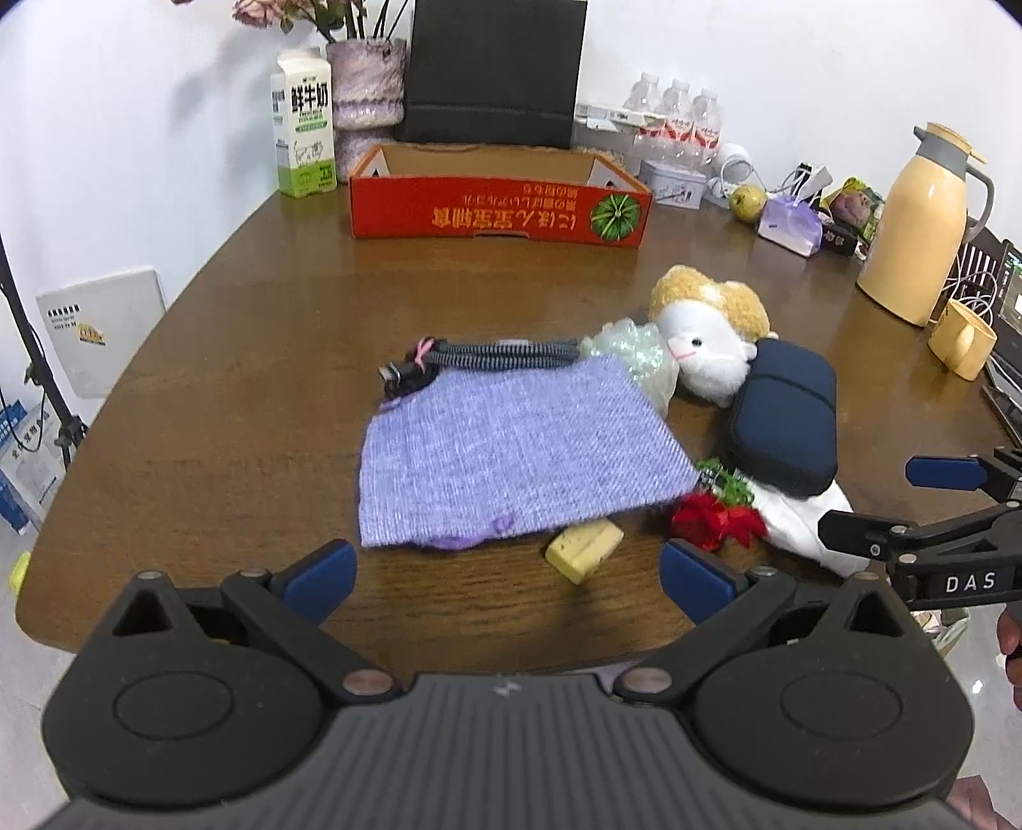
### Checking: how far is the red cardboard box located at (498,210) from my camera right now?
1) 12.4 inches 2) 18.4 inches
2

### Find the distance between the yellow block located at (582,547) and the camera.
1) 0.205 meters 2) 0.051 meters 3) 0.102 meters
1

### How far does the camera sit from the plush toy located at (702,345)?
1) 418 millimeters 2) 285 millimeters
2

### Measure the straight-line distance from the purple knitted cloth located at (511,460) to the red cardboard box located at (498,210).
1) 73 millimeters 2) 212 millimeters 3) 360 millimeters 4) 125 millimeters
3

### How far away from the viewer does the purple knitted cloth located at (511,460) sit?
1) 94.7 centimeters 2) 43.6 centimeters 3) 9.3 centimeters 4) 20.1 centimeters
4

